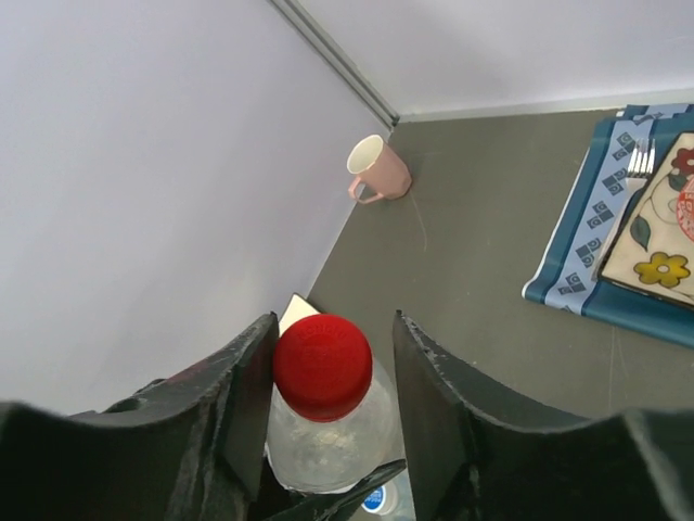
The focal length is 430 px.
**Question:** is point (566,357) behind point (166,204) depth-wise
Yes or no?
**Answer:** no

